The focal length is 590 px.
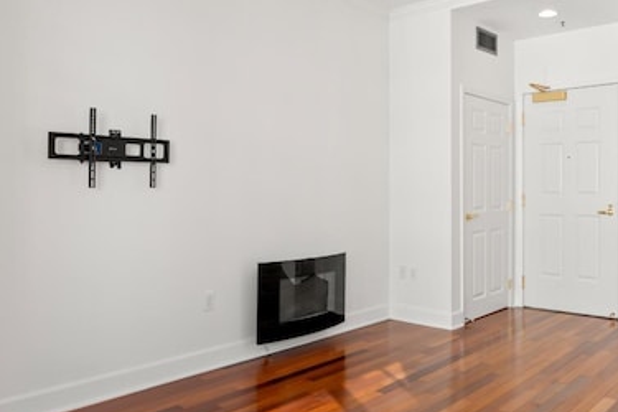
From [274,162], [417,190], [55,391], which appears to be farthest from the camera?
[417,190]

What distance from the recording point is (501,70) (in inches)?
225

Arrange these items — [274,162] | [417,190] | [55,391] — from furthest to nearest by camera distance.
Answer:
[417,190] > [274,162] > [55,391]

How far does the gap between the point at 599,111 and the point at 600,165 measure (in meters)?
0.52

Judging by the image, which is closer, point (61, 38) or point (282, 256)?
point (61, 38)

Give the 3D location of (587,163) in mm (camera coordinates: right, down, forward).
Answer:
(2671, -405, 5374)

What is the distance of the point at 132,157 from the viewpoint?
145 inches

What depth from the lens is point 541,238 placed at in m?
5.71

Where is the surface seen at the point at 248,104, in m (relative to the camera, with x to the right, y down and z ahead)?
(-0.42, -0.72, 4.33)

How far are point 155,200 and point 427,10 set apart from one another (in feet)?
9.72

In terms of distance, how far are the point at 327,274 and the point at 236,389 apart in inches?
50.7

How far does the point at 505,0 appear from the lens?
4.71 meters

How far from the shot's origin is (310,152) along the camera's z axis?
479 cm

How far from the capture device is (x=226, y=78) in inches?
165

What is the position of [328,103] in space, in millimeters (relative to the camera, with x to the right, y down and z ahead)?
(177, -854, 4938)

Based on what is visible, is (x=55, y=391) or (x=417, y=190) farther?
(x=417, y=190)

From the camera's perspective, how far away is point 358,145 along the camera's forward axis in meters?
5.21

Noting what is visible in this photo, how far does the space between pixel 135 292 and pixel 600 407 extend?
9.13ft

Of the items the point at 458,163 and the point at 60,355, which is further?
the point at 458,163

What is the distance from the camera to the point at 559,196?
5572 mm

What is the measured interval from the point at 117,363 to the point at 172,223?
0.89 m

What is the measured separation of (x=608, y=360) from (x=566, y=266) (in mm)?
1710

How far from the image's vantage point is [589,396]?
10.8ft
